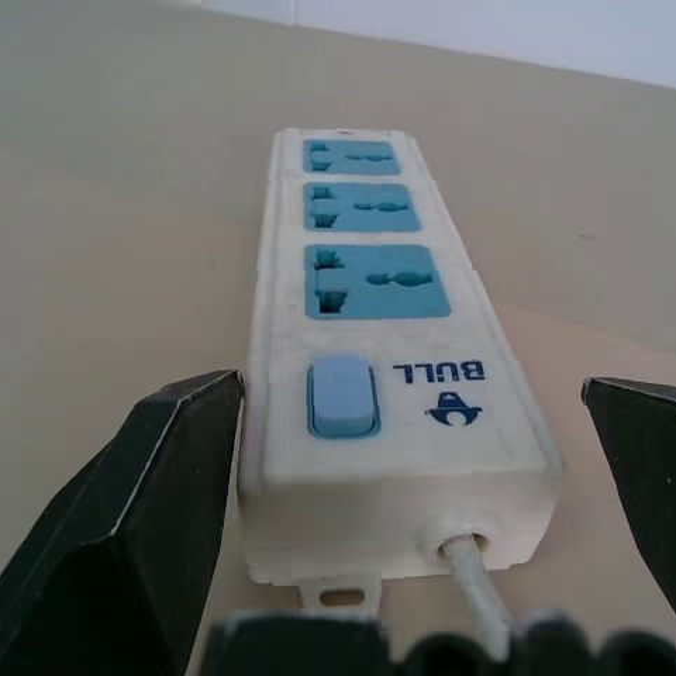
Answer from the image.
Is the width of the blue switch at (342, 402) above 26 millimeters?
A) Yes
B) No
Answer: B
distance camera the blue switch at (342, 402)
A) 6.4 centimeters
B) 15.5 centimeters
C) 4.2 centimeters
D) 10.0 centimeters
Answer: D
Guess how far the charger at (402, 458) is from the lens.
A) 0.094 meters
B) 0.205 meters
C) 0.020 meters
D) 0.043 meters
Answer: A
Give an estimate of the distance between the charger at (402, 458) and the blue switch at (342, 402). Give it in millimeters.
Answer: 15 millimeters
